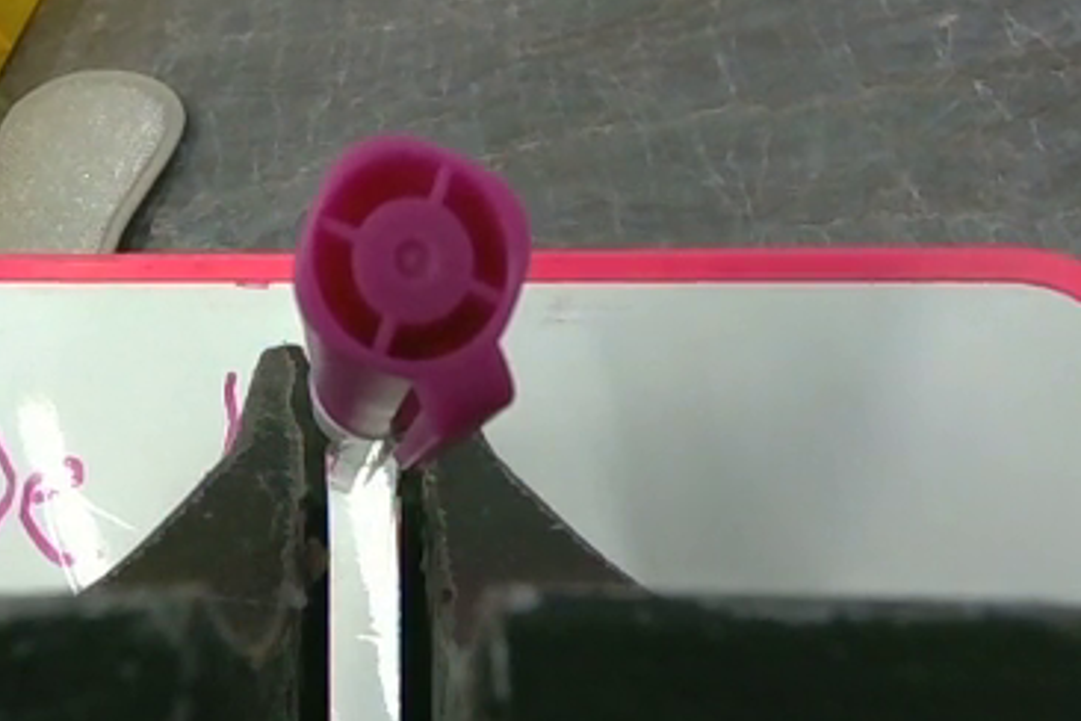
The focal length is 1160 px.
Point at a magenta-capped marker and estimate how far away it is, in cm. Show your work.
Pixel: (412, 249)
Opposite edges: (295, 288), (509, 314)
Apparent span = √((509 − 295)² + (314 − 288)²) = 216 px
True span ≈ 1.2 cm
Depth = focal length × true span / apparent span = 1160 × 1.2 / 216 = 6.4 cm
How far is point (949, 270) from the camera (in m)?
0.184
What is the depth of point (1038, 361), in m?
0.180
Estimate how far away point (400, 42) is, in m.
0.494
